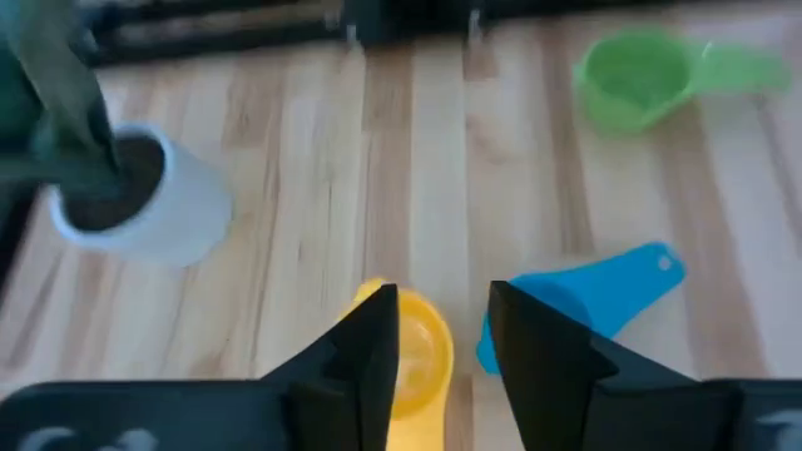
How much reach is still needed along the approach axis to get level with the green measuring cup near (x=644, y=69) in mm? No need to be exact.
248 millimeters
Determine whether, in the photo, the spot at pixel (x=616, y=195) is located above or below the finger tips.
above
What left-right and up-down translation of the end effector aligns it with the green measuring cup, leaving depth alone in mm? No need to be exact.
180 millimeters to the right / 66 millimeters up
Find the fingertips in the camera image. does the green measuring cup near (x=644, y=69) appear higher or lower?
higher
